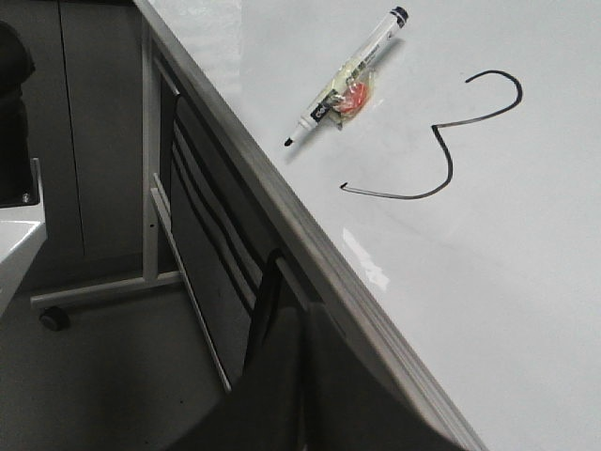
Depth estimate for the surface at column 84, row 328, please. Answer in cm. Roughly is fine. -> approximately 129 cm
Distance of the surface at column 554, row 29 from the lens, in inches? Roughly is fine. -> approximately 12 in
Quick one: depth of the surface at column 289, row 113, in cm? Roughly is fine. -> approximately 42 cm
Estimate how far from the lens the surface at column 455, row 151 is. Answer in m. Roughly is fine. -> approximately 0.31 m
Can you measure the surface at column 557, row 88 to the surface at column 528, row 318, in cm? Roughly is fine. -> approximately 15 cm
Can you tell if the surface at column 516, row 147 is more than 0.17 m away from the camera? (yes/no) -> yes
